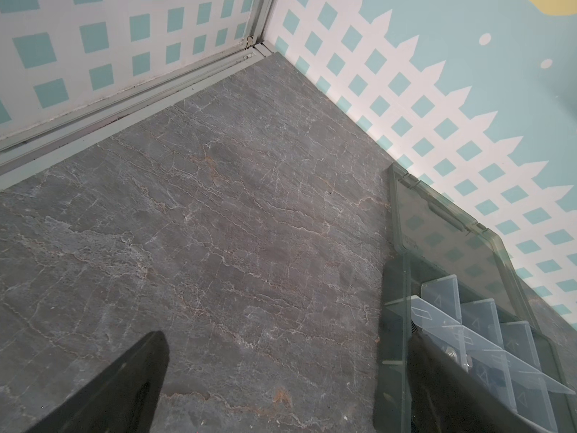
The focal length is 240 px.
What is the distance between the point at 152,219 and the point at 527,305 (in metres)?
0.601

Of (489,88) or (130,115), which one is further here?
(489,88)

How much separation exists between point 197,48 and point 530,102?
1.840 ft

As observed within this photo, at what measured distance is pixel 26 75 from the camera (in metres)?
0.237

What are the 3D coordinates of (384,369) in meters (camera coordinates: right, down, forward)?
(0.109, 0.162, 0.281)

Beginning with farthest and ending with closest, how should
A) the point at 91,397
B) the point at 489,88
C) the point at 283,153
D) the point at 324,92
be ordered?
the point at 324,92 > the point at 489,88 > the point at 283,153 > the point at 91,397

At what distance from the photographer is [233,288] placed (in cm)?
25.5

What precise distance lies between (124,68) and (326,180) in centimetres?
32.5

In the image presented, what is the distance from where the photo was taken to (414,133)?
1.632ft

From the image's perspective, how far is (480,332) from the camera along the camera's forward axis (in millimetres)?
344

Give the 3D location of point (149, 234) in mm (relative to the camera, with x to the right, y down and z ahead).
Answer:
(-140, 16, 240)

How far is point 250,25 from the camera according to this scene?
1.610 feet

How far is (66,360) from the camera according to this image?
0.590 ft

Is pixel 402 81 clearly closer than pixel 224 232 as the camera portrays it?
No

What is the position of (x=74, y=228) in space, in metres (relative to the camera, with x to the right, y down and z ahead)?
(-0.193, 0.010, 0.214)

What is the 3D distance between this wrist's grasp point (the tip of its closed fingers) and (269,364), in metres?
0.171

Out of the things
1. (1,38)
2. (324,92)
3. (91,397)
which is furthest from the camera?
(324,92)

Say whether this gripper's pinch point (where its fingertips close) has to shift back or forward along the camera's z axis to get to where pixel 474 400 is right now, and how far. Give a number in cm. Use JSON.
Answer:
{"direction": "back", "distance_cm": 3.4}

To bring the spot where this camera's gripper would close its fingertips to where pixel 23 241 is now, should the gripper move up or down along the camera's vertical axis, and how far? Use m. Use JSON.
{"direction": "up", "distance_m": 0.029}

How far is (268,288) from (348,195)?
205mm

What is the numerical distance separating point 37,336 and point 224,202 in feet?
0.611

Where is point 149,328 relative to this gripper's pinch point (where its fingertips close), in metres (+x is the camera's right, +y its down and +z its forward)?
(-0.118, 0.043, 0.115)

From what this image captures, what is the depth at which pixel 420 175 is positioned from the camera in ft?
1.778

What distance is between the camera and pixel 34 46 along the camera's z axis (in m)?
0.226

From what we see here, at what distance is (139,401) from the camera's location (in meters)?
0.076

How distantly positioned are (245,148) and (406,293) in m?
0.274

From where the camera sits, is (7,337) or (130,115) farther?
(130,115)
